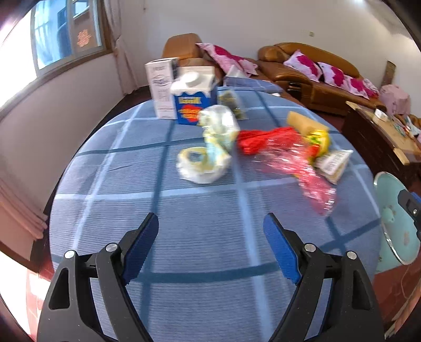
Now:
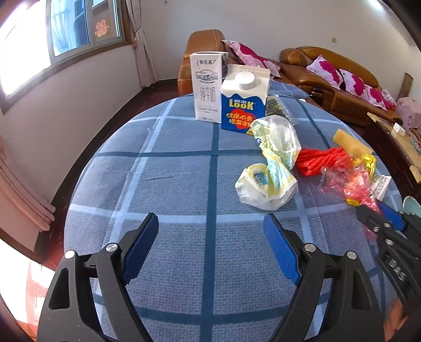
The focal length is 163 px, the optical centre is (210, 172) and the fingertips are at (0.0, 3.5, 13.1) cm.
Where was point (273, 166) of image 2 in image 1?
[210, 147]
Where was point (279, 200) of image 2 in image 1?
[211, 174]
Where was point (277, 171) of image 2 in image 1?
[214, 151]
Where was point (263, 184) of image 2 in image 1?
[197, 161]
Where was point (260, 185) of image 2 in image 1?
[193, 162]
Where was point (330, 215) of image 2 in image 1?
[271, 188]
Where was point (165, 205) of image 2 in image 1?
[124, 186]
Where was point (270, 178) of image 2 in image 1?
[206, 157]
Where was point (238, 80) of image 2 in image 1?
[184, 80]
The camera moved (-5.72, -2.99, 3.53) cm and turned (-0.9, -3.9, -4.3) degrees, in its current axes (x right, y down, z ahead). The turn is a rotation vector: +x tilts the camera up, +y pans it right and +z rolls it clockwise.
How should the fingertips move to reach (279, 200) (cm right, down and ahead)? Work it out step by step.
Match in image 1: (211, 174)
Lens distortion: too large to triangulate
Depth by eye ≈ 15.9 cm
Right of the camera ≈ 7.2 cm
Down from the camera ≈ 2.9 cm
From the fingertips = (right, down, depth) − fingertips = (7.2, 2.9, 15.9) − (0.0, 3.5, 13.1) = (7.2, -0.6, 2.8) cm
Between the fingers? no
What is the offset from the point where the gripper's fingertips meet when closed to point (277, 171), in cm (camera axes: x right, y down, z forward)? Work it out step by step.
Match in image 1: (214, 151)
Lens distortion: too large to triangulate
Depth by eye ≈ 17.8 cm
Right of the camera ≈ 7.8 cm
Down from the camera ≈ -0.1 cm
From the fingertips = (right, down, depth) − fingertips = (7.8, -0.1, 17.8) − (0.0, 3.5, 13.1) = (7.8, -3.6, 4.7) cm
Between the fingers? no
